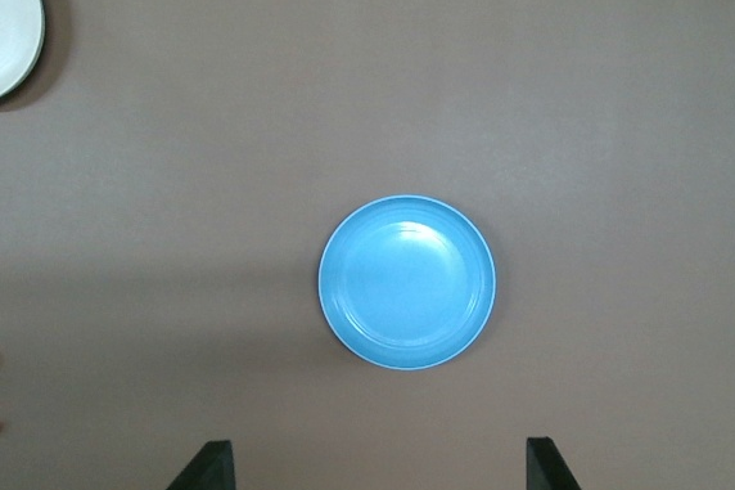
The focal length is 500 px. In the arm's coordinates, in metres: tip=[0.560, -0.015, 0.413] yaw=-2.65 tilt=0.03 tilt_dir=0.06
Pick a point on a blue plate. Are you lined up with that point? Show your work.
Blue plate: pixel (406, 265)
Going straight down, the gripper lands at: (411, 280)
Gap right in the image ≈ -0.005 m
Gap up in the image ≈ 0.016 m
Image right, in the arm's axes = (cos(yaw), sin(yaw)) = (cos(-2.65), sin(-2.65)) = (-0.882, -0.472)
Image up, in the arm's axes = (-sin(yaw), cos(yaw)) = (0.472, -0.882)
Move = gap right × image right + gap up × image up = -0.005 × (-0.882, -0.472) + 0.016 × (0.472, -0.882) = (0.012, -0.012) m
New position = tip + move = (0.560, -0.015) + (0.012, -0.012) = (0.572, -0.027) m
Length of the move = √(0.012² + (-0.012)²) = 0.017 m
Lined up (within 0.02 m)? 0.017 < 0.02, so yes
